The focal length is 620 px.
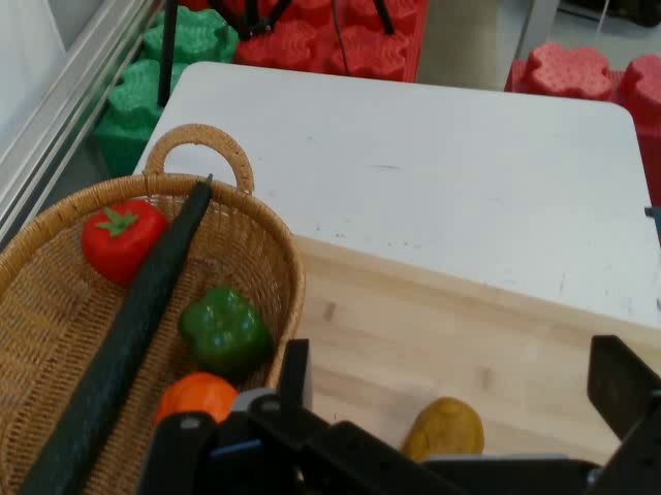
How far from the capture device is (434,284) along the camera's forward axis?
615 mm

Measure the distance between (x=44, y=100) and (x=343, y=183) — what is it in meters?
0.396

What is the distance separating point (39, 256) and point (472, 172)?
45.9 centimetres

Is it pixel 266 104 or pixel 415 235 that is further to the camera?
pixel 266 104

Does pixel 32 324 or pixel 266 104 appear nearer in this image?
pixel 32 324

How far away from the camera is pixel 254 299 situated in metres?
0.589

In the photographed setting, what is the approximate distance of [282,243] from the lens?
0.556m

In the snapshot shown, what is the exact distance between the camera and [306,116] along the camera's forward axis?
78.1 centimetres

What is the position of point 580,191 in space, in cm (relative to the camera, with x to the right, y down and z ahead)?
(27.8, -6.2, 70.0)

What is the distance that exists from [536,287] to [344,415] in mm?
232

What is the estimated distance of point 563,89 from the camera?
1043 millimetres

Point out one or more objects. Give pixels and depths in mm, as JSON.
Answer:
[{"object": "basket", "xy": [274, 258], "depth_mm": 582}, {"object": "potato", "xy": [447, 429], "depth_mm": 464}, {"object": "cucumber", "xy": [124, 350], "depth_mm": 501}]

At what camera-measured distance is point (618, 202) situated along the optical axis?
68.9cm

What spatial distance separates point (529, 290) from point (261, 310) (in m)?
0.260

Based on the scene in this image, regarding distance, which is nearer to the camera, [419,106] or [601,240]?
[601,240]

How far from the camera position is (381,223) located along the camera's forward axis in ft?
2.185

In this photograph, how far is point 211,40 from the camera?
0.990 metres

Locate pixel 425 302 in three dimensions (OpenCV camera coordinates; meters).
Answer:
(0.090, 0.054, 0.601)
